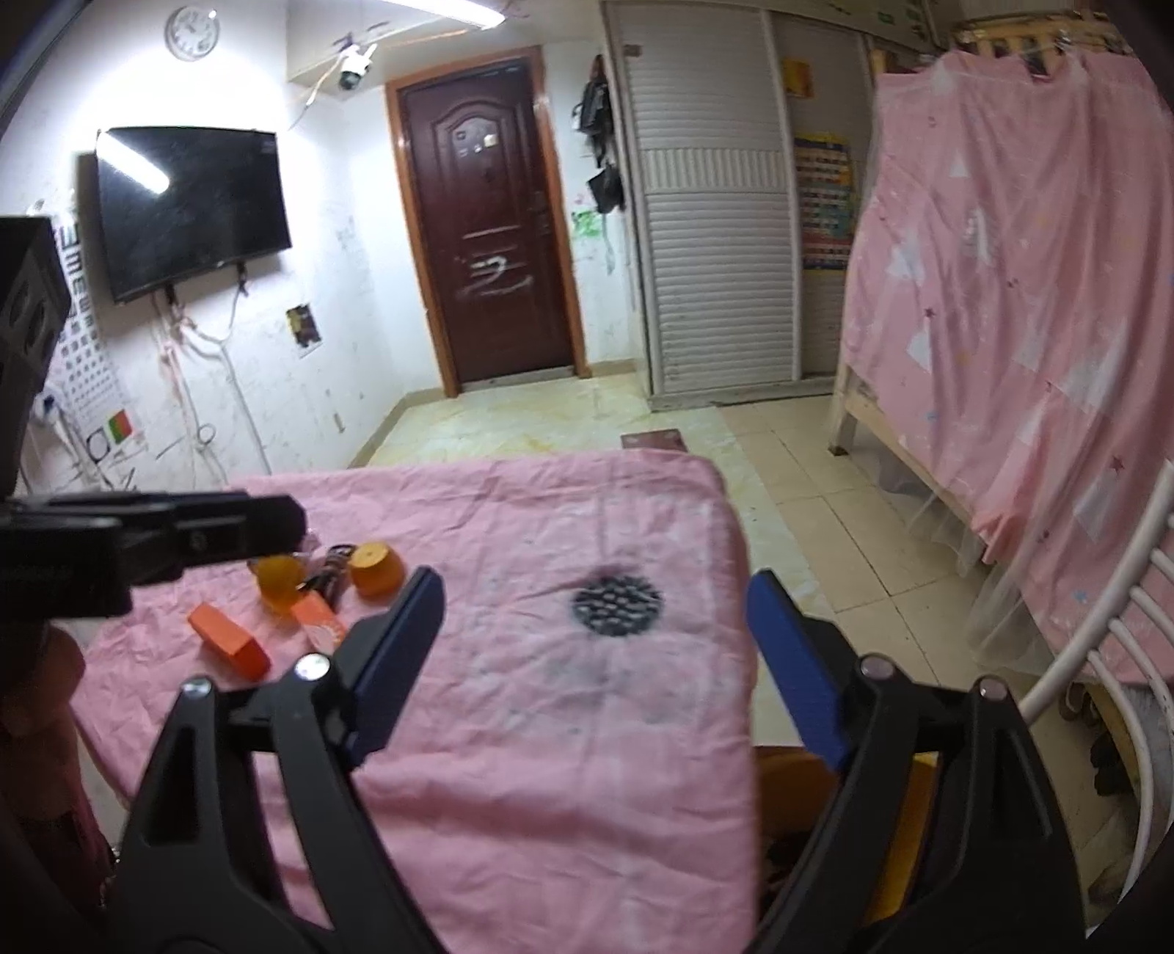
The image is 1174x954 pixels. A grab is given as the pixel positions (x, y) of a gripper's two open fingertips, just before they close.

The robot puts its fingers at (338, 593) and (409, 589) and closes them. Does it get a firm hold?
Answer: No

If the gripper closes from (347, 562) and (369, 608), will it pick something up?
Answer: No

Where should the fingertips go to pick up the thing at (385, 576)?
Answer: [[343, 576], [414, 569]]

